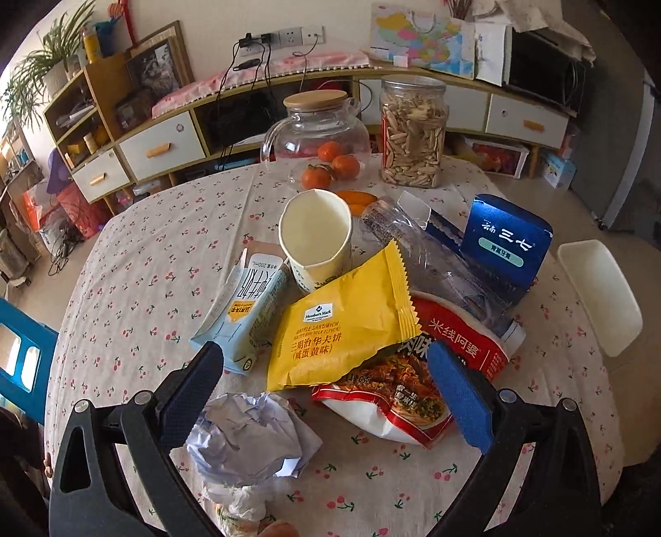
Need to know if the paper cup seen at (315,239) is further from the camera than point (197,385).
yep
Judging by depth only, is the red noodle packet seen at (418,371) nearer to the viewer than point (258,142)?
yep
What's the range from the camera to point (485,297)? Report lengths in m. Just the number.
0.159
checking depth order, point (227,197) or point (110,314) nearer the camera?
point (110,314)
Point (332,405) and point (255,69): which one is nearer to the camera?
point (332,405)
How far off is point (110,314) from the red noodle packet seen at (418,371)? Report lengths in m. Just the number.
0.360
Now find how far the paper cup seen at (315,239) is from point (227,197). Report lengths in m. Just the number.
0.246
